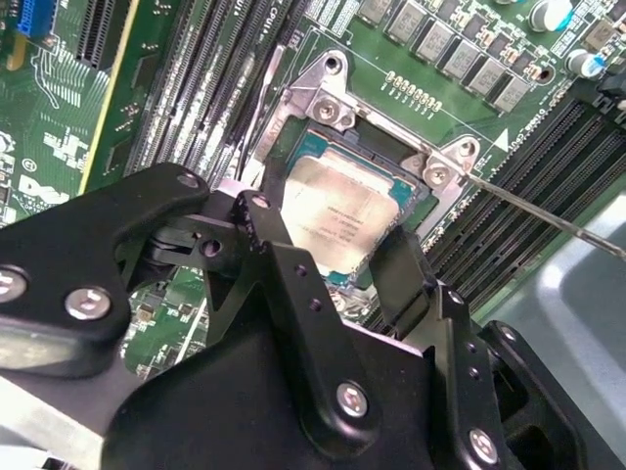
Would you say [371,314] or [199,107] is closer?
[199,107]

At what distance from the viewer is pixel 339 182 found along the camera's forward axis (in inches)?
5.49

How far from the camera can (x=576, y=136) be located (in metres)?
0.133

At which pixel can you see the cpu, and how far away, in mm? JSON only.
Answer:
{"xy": [338, 211], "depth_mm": 145}

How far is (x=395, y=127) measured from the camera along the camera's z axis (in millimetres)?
133

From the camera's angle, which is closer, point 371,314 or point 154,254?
point 154,254

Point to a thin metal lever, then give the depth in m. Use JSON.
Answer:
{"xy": [549, 215], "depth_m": 0.146}

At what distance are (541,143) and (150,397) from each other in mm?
141

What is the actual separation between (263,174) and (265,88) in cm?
2.9

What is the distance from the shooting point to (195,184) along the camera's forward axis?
10.6cm

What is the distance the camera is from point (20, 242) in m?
0.065

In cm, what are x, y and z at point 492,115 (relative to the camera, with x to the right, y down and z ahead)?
(6.3, -4.1, 13.3)

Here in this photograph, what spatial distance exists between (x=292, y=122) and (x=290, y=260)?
0.064 m

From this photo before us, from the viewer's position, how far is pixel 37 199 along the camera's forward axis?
0.155 meters

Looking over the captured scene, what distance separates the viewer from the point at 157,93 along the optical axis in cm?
13.1

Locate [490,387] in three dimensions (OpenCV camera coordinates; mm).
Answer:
(40, 35, 87)

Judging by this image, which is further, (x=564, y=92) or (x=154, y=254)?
(x=564, y=92)

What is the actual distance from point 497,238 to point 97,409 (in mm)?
149

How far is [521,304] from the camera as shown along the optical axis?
0.168 m

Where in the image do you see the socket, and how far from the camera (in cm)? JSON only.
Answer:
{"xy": [322, 97], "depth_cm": 12.7}
